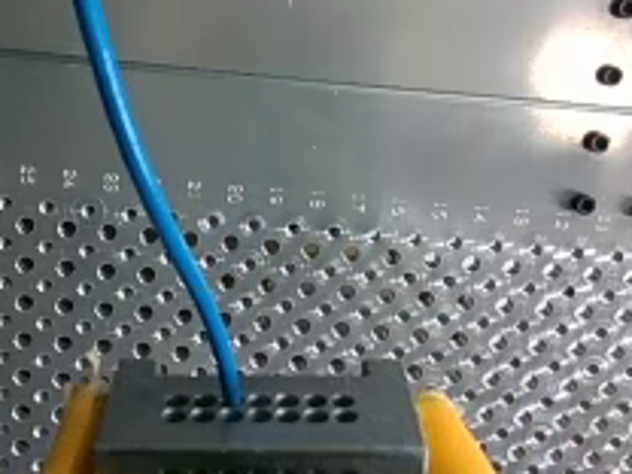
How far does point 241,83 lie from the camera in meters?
0.427

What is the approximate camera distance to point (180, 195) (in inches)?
17.28

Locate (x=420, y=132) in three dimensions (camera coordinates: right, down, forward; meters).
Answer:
(0.049, -0.049, 0.440)

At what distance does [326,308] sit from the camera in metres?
0.463

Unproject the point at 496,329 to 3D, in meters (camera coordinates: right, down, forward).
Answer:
(0.091, 0.047, 0.469)

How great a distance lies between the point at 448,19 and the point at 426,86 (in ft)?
0.101

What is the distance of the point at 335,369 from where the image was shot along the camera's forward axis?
0.472 metres

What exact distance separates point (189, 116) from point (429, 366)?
17.5cm

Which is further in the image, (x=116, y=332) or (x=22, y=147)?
(x=116, y=332)

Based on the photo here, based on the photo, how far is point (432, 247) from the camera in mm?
456

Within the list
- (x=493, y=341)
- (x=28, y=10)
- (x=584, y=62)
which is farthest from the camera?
(x=493, y=341)

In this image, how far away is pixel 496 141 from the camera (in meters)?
0.445

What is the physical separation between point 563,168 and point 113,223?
21.8cm

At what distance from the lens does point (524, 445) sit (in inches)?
19.18

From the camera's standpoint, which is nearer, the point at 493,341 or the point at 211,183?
the point at 211,183

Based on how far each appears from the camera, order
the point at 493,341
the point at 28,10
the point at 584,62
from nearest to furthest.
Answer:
the point at 28,10 < the point at 584,62 < the point at 493,341

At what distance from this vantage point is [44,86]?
421 mm

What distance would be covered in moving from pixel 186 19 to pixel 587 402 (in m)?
0.280

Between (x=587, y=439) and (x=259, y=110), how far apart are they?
243 millimetres

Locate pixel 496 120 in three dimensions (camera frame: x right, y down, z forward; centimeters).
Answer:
(8.4, -5.5, 44.2)

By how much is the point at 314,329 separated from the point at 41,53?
187mm

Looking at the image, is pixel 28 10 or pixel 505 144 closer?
pixel 28 10

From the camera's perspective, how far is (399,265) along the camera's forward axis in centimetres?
45.7
